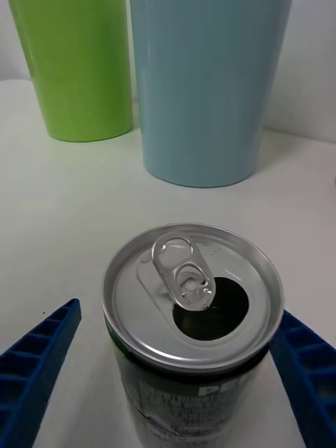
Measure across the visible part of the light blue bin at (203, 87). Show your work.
True size ≈ 13.8 cm
Edge pixels: (138, 93), (268, 93)
Apparent size = 268 - 138 = 130 px
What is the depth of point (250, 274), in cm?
8.4
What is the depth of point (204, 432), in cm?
8.9
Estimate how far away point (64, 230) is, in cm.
26.3
